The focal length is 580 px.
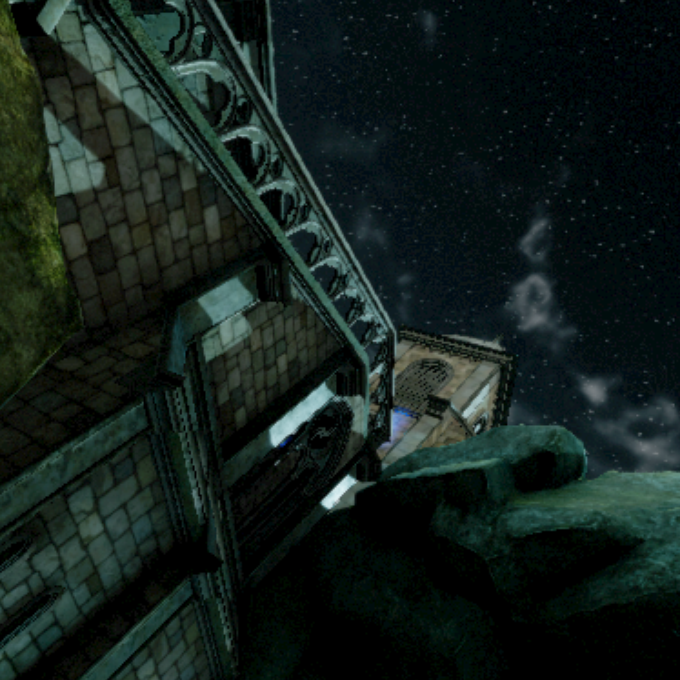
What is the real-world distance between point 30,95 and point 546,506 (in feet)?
30.8

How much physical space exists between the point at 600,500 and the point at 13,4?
10084 mm

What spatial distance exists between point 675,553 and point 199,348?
23.6 ft

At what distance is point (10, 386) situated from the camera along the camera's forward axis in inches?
84.3

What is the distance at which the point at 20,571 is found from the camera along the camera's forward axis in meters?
5.92

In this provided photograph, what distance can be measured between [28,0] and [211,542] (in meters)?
6.97

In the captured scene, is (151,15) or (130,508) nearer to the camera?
(130,508)

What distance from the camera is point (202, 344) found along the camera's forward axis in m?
9.18

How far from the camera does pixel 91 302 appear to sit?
7.20m

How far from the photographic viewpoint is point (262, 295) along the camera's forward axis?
30.7ft

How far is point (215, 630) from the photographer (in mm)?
9281

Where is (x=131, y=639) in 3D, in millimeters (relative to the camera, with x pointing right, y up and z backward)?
(-2735, -3932, -6970)

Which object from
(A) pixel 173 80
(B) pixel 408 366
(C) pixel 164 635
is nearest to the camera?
(A) pixel 173 80

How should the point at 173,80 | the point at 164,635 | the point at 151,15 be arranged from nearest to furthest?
the point at 173,80 < the point at 164,635 < the point at 151,15

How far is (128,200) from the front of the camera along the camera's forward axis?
24.2 feet

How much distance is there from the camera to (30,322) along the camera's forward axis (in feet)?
7.49

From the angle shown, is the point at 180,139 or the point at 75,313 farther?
the point at 180,139

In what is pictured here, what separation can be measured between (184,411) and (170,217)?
119 inches

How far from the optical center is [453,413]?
75.8ft

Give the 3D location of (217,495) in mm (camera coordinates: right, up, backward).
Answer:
(-2162, -2734, -9738)

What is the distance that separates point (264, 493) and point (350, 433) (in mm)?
4325

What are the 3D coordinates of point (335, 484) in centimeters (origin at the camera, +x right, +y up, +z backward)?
(-15, -352, -1377)

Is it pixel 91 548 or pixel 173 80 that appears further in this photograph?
pixel 173 80
